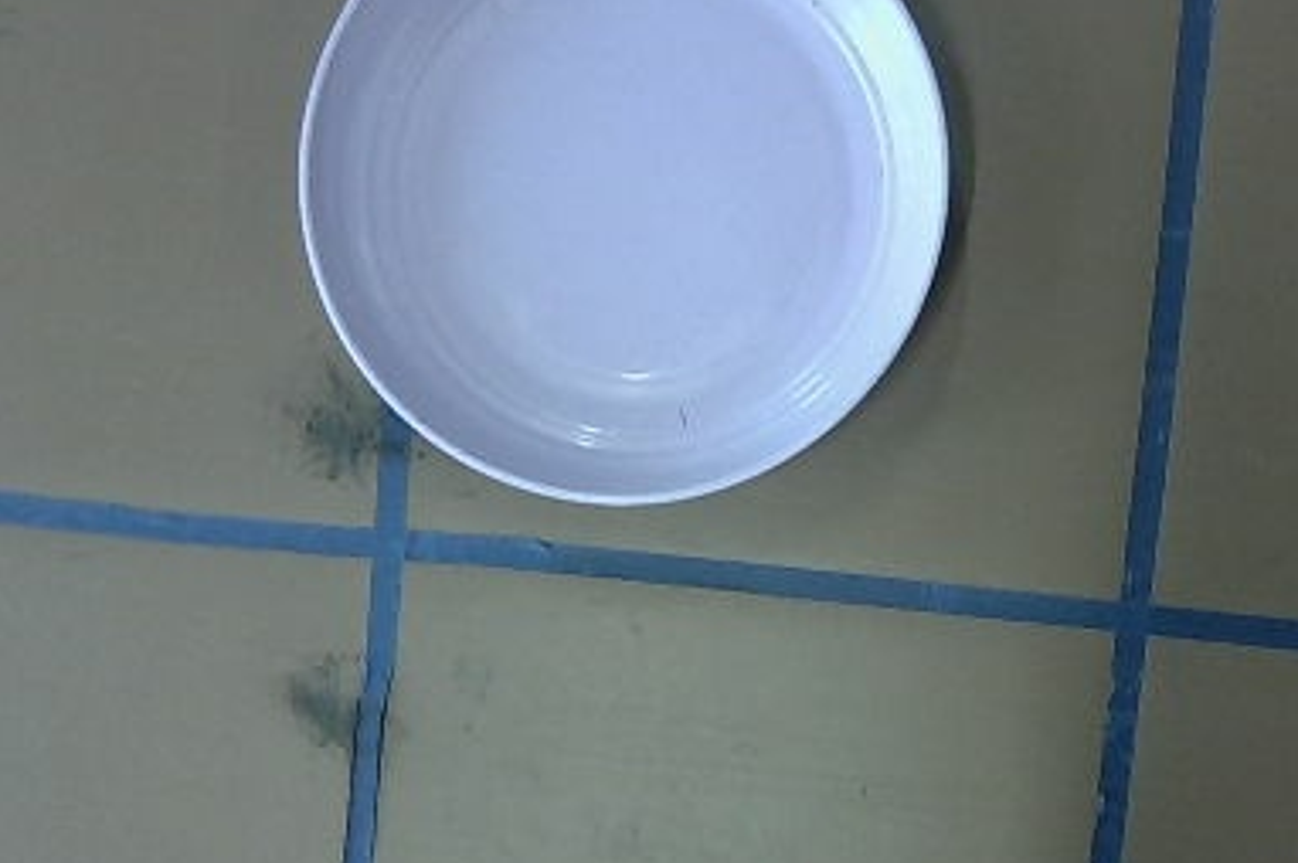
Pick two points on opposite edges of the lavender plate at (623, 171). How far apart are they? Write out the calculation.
True span ≈ 20.0 cm
Edge pixels: (297, 174), (949, 174)
Span in the image = 949 - 297 = 652 px
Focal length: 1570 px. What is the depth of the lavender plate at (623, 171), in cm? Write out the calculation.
Depth = focal length × true span / span in the image = 1570 × 20.0 / 652 = 48.2 cm
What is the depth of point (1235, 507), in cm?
49.6
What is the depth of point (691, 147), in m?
0.498
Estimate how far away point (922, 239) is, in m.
0.476
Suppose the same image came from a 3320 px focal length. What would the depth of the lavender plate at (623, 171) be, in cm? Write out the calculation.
Depth = focal length × true span / span in the image = 3320 × 20.0 / 652 = 101.8 cm
